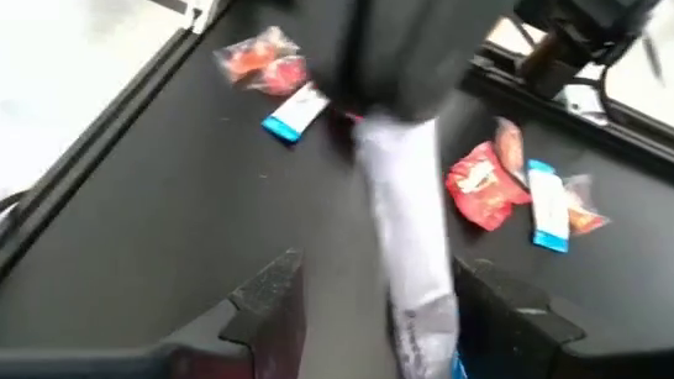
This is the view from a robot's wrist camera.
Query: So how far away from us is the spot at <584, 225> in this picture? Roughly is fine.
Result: 0.37 m
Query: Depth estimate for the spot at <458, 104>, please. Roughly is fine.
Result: 0.44 m
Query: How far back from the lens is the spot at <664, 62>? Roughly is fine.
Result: 2.60 m
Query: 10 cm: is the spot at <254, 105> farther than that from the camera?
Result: yes
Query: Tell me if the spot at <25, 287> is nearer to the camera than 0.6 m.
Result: yes
